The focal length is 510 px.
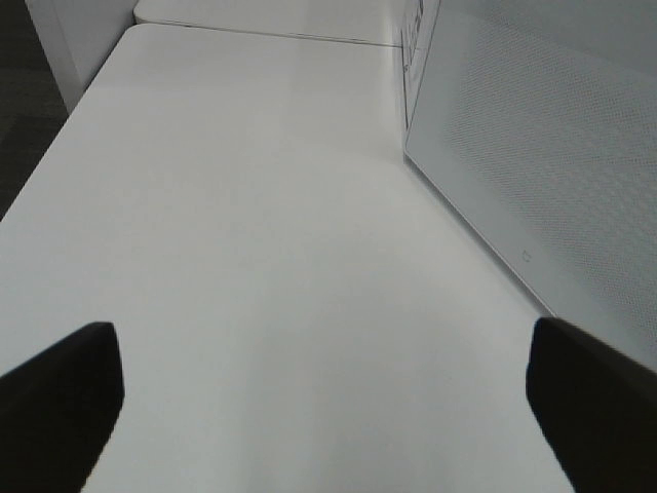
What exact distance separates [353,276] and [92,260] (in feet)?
0.676

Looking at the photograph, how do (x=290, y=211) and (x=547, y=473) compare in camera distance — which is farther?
(x=290, y=211)

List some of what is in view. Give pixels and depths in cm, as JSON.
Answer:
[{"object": "door", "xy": [534, 154], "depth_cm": 35.4}]

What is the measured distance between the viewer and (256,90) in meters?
0.567

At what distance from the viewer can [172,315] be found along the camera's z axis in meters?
0.372

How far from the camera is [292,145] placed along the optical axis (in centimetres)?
51.0

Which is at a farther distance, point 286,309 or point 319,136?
point 319,136

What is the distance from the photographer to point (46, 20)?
0.518 m

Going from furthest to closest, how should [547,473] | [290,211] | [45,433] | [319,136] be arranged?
[319,136], [290,211], [547,473], [45,433]

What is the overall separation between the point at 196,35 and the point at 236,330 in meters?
0.421

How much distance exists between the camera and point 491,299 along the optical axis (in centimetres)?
40.1

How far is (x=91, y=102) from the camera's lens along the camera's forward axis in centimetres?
53.4

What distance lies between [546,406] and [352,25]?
0.638 m

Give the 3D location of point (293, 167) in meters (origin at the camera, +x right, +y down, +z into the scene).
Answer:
(-0.032, -0.054, 0.488)

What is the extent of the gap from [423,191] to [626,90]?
216 mm

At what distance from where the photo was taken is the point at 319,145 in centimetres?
51.2

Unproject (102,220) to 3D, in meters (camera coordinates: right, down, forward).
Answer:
(-0.189, -0.003, 0.429)

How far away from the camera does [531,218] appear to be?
0.374 metres
